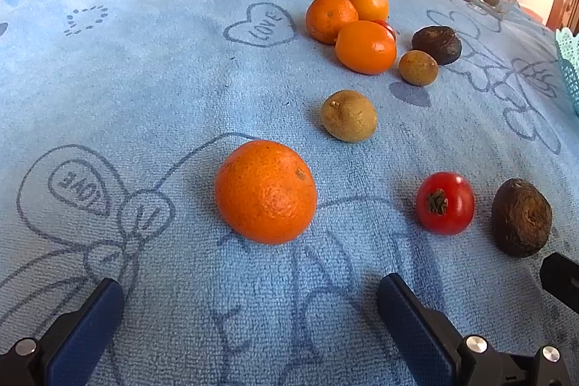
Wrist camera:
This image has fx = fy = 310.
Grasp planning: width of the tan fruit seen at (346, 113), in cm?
2.7 centimetres
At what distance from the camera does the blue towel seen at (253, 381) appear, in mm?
90 millimetres
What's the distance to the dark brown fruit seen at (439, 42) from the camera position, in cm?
18.4 centimetres
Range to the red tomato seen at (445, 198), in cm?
10.7 centimetres
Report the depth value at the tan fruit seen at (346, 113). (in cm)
13.9 centimetres
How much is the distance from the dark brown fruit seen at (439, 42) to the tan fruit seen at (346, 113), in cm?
13.2 centimetres
